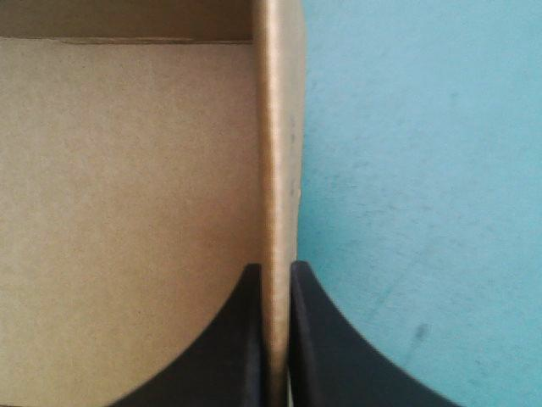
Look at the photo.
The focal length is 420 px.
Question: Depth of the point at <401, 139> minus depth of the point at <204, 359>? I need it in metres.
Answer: Depth difference is 0.182 m.

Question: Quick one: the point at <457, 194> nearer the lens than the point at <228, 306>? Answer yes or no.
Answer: No.

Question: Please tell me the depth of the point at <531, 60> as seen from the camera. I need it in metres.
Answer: Maybe 0.248 m.

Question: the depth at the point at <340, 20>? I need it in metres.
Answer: Estimated at 0.253 m.

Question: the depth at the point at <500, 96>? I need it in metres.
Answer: Somewhere near 0.251 m.

